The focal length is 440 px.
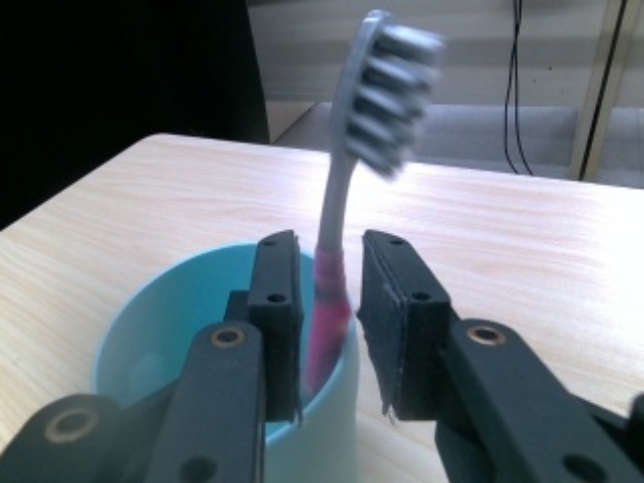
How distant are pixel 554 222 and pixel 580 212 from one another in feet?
0.065

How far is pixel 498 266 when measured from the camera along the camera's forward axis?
0.280 metres

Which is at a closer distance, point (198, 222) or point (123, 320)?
point (123, 320)

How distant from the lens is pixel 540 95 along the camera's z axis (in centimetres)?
126.9

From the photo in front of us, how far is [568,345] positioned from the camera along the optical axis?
230 mm

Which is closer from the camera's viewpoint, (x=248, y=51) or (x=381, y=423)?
(x=381, y=423)

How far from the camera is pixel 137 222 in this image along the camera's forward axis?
39.4 centimetres

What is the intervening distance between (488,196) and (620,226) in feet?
0.276

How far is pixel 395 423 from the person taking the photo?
21.1 cm

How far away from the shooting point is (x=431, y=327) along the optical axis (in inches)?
3.00

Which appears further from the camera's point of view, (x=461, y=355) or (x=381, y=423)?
(x=381, y=423)

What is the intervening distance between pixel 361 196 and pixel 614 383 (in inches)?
8.39

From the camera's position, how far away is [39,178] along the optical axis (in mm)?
959

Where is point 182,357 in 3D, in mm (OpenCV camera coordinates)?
(-59, 49, 180)

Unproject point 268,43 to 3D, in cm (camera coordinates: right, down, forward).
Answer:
(-19.3, -71.2, 155.5)

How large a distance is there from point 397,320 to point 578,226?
0.268 meters

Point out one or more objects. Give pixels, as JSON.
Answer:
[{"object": "toothbrush", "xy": [339, 232]}]

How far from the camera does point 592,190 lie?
322 millimetres
